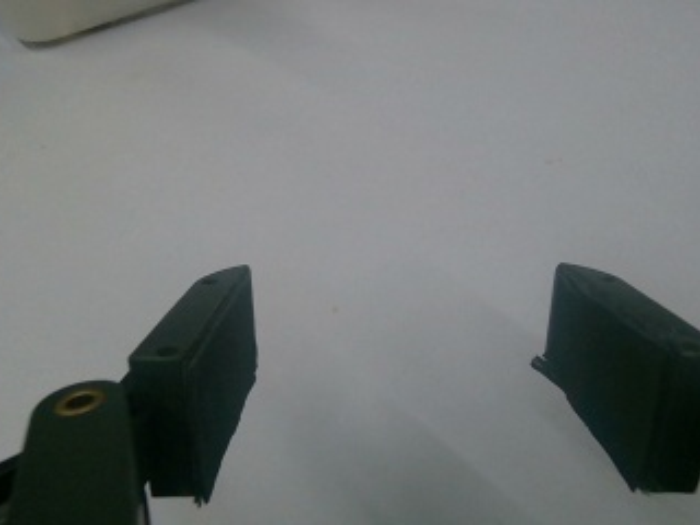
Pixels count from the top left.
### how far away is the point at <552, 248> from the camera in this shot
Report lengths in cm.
18 centimeters

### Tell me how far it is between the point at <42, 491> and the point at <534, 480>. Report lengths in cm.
12 centimeters

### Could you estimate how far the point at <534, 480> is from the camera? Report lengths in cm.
12 centimeters

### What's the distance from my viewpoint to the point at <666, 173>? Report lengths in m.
0.20 meters

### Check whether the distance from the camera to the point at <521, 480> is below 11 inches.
yep

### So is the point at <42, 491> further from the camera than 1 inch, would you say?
yep

